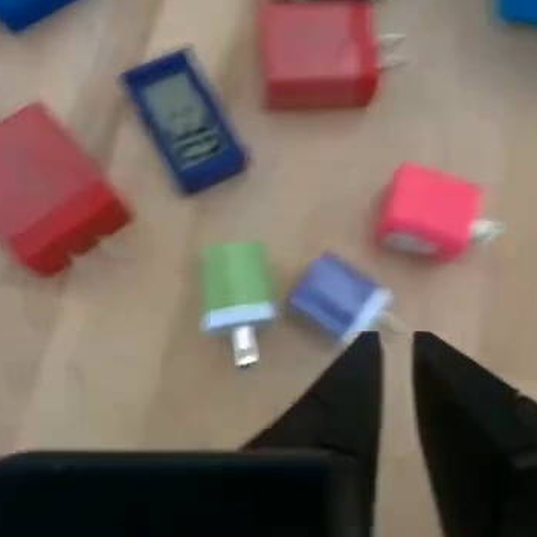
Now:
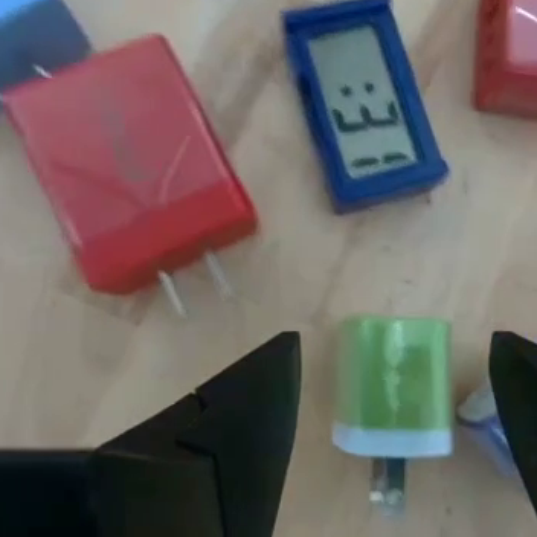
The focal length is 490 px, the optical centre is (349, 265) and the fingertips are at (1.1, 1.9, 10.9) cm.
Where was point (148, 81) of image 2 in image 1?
[36, 135]
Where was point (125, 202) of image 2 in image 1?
[36, 209]
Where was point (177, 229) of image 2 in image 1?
[73, 218]
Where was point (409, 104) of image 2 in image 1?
[217, 115]
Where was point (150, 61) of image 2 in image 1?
[35, 121]
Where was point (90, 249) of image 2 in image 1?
[19, 239]
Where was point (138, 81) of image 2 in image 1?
[29, 136]
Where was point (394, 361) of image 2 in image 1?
[230, 267]
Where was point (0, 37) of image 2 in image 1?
out of view
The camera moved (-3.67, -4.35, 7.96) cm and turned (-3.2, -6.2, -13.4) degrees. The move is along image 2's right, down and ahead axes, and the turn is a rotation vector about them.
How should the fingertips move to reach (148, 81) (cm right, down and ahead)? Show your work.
Match in image 1: (36, 135)
Lens distortion: small, but there's too little parallax to triangulate reliably
Depth by eye: about 13.0 cm
Right of the camera = (x - centre x) * depth / focal length = (148 - 349) * 13.0 / 490 = -5.3 cm
Down from the camera = (y - centre y) * depth / focal length = (81 - 265) * 13.0 / 490 = -4.9 cm
From the fingertips = (right, down, depth) - fingertips = (-5.3, -4.9, 13.0) - (1.1, 1.9, 10.9) = (-6.4, -6.8, 2.1) cm
Between the fingers? no
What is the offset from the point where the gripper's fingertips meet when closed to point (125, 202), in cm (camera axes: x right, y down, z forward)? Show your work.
Match in image 1: (36, 209)
Lens distortion: small
Corrected for the turn = (36, 209) rotated by (3.2, 6.2, 13.4) degrees = (126, 123)
Shift in y = 123 - 202 = -79 px
Pixels from centre = 123 - 265 = -142 px
Depth = (focal length * move down - pixels from centre * move ahead) / shift = (490 * (-4.35) - (-142) * 7.96) / (-79) = (-2131.5 - (-1130.32)) / (-79) = -1001.18 / (-79) = 12.7 cm
Right of the camera = (x - centre x) * depth / focal length = (125 - 349) * 12.7 / 490 = -5.8 cm
Down from the camera = (y - centre y) * depth / focal length = (202 - 265) * 12.7 / 490 = -1.6 cm
From the fingertips = (right, down, depth) - fingertips = (-5.8, -1.6, 12.7) - (1.1, 1.9, 10.9) = (-6.9, -3.5, 1.8) cm
Between the fingers? no
